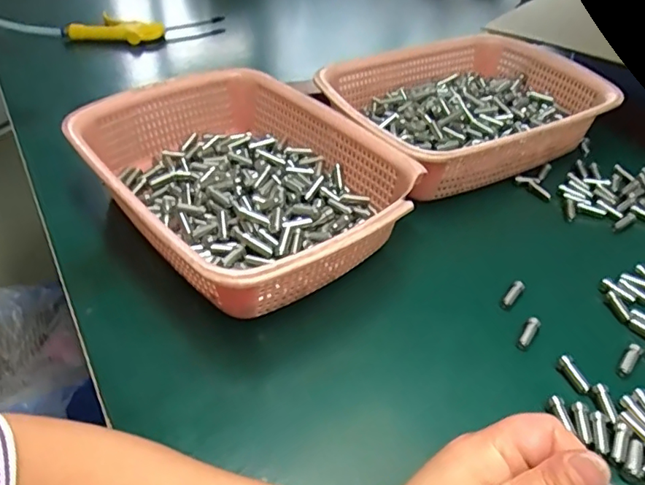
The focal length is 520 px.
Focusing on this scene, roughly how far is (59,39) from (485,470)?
34.37 inches

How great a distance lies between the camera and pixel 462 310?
0.412m

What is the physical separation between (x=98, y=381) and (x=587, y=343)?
35.7cm

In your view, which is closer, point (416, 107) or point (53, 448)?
point (53, 448)

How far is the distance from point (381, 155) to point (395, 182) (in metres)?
0.031

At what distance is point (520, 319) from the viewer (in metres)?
0.412

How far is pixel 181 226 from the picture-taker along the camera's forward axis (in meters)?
0.444

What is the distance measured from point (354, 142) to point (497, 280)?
0.599ft

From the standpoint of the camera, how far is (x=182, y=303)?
413 millimetres

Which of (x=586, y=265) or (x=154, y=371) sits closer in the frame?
(x=154, y=371)

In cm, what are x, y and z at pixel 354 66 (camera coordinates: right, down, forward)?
(3.7, -20.2, 60.3)

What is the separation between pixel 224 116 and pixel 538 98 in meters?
0.366

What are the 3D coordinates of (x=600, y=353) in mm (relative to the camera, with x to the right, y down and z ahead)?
(204, 82, 384)

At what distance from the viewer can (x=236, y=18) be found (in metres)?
1.142

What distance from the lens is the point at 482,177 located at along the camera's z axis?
1.720ft

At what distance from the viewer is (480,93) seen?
593 millimetres

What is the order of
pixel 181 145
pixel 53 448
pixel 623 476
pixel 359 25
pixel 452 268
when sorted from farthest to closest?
pixel 359 25 → pixel 181 145 → pixel 452 268 → pixel 623 476 → pixel 53 448

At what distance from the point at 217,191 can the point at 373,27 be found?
976 millimetres

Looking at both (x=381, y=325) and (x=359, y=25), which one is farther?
(x=359, y=25)

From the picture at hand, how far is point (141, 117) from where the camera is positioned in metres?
0.524

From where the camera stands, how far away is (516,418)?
0.249 metres

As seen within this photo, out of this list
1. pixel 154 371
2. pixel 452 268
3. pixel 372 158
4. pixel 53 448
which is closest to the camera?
pixel 53 448

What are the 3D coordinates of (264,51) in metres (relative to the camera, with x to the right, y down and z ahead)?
(-0.139, -0.458, 1.256)
